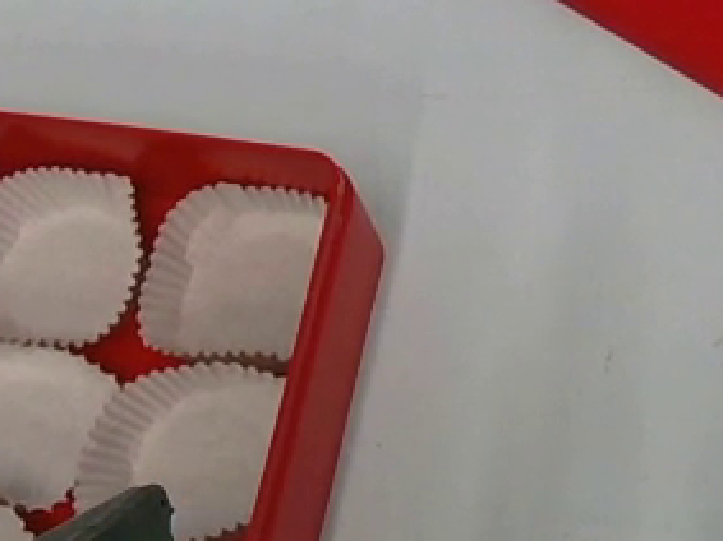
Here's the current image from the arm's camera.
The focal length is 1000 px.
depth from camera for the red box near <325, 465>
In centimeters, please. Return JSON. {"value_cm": 34.5}
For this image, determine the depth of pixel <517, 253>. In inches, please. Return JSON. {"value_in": 14.6}
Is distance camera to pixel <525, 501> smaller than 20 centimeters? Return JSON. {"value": false}
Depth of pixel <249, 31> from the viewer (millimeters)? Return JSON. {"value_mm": 434}
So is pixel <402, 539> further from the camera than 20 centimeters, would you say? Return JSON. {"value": true}
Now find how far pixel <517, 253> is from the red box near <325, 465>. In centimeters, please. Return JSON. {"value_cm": 10.5}
